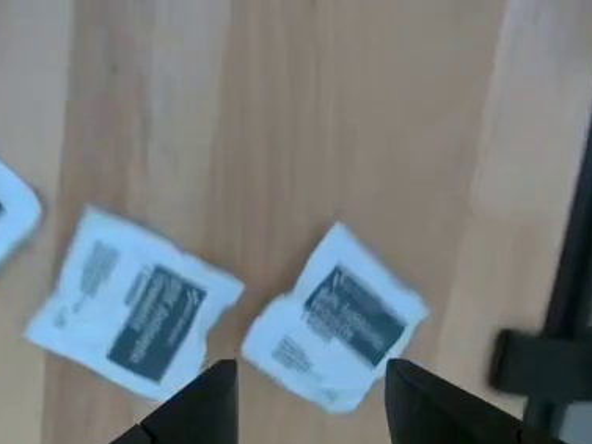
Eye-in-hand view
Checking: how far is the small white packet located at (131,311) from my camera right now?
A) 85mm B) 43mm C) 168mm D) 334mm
C
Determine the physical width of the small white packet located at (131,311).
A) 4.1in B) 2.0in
B
